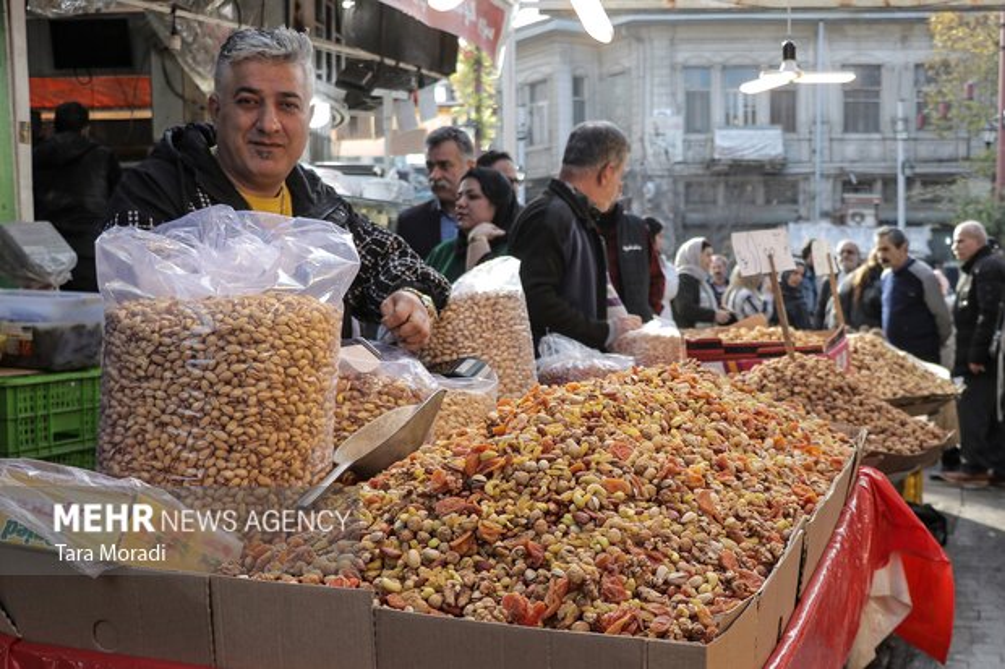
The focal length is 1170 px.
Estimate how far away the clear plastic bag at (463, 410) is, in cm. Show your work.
Edges: (440, 376), (440, 440)
Physical size ≈ 13.8 cm
Size in pixels = 440 − 376 = 64 px
Distance = focal length × physical size ÷ size in pixels = 1170 × 13.8 ÷ 64 = 252.3 cm
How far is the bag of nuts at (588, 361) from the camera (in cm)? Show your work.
Edges: (536, 366), (634, 359)
Physical size ≈ 31.7 cm
Size in pixels = √((634 − 536)² + (366 − 359)²) = 98 px
Distance = focal length × physical size ÷ size in pixels = 1170 × 31.7 ÷ 98 = 378.5 cm
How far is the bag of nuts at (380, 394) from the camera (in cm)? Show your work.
Edges: (336, 388), (440, 388)
Physical size ≈ 20.5 cm
Size in pixels = 440 − 336 = 104 px
Distance = focal length × physical size ÷ size in pixels = 1170 × 20.5 ÷ 104 = 230.6 cm
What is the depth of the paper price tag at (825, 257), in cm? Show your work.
Edges: (819, 238), (826, 276)
Physical size ≈ 22.2 cm
Size in pixels = √((826 − 819)² + (276 − 238)²) = 39 px
Distance = focal length × physical size ÷ size in pixels = 1170 × 22.2 ÷ 39 = 666.0 cm
